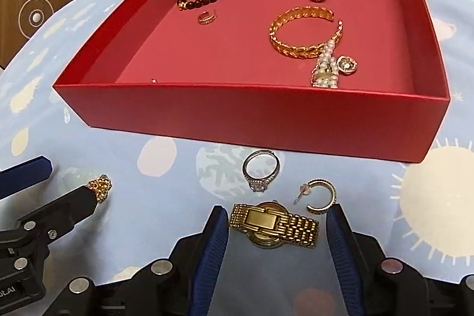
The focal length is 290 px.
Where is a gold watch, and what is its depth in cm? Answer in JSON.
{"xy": [269, 224], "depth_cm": 12.7}
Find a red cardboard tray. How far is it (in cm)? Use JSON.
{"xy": [154, 71], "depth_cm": 22.2}
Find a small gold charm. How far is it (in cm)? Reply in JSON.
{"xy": [101, 186], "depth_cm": 16.5}
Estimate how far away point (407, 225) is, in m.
0.122
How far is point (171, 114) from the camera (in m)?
0.155
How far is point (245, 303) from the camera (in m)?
0.116
